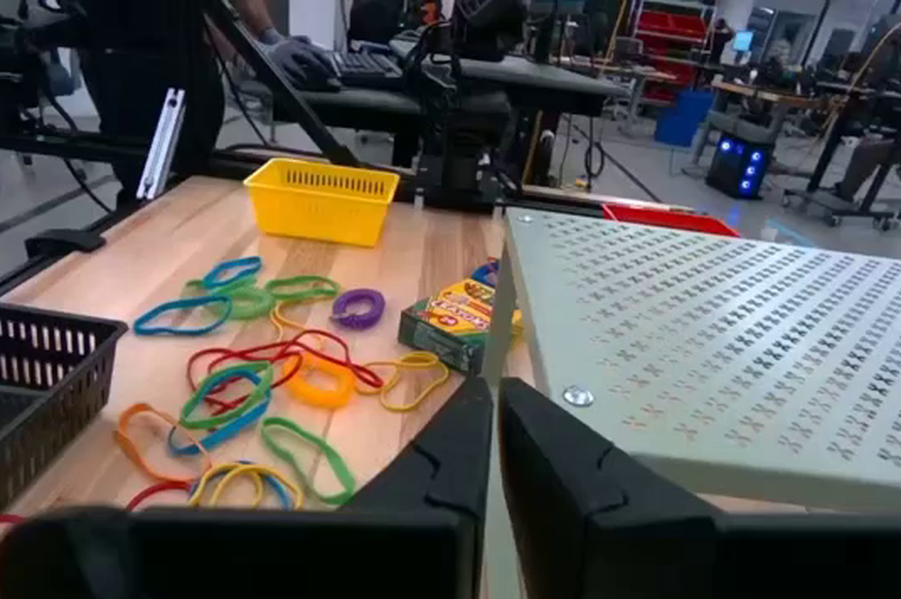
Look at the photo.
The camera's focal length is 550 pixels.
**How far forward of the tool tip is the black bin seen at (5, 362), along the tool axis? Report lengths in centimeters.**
About 19.7 centimeters

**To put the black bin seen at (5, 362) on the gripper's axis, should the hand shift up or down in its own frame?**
Down

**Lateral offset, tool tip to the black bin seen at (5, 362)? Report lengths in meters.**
0.273 meters to the left

